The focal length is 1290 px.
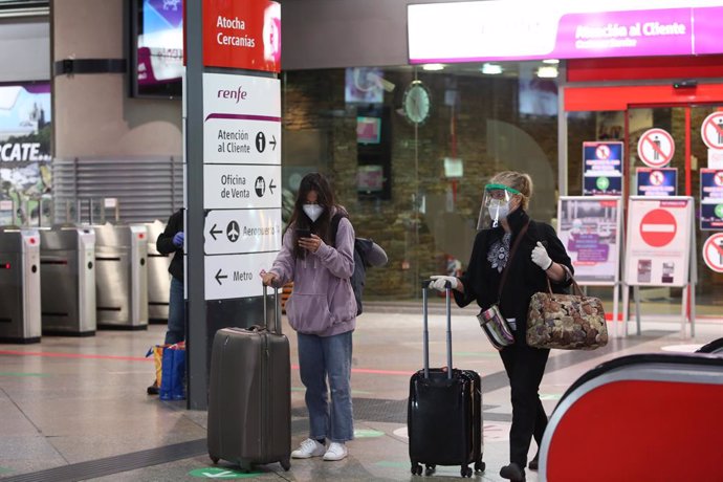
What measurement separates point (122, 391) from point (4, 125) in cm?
1340

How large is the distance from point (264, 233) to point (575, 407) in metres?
5.25

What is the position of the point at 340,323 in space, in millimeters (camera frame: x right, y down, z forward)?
(-123, 471, 7383)

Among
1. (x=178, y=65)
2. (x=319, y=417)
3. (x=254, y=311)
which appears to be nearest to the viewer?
(x=319, y=417)

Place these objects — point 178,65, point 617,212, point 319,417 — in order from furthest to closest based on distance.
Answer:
point 178,65, point 617,212, point 319,417

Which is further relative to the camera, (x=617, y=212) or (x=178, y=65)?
(x=178, y=65)

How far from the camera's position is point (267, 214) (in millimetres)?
9312

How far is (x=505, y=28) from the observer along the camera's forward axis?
51.5ft

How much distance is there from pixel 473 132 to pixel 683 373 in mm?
12666

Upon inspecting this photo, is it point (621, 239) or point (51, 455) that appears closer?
point (51, 455)

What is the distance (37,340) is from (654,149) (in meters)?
7.38

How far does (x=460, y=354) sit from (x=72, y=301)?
15.4 ft

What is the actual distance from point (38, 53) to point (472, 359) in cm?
1271

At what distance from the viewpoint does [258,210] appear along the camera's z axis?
9227mm

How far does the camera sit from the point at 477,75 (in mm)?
16453

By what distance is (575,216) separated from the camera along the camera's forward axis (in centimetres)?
1424

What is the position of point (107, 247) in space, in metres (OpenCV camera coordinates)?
(-2.99, 0.08, 15.16)

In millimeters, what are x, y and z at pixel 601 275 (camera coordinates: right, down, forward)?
(2606, 369, 13969)

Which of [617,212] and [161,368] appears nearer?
[161,368]

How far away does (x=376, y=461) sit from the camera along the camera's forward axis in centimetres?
744

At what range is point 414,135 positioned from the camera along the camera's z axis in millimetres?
16922

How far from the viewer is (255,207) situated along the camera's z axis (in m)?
9.20

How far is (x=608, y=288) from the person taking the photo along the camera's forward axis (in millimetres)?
15867
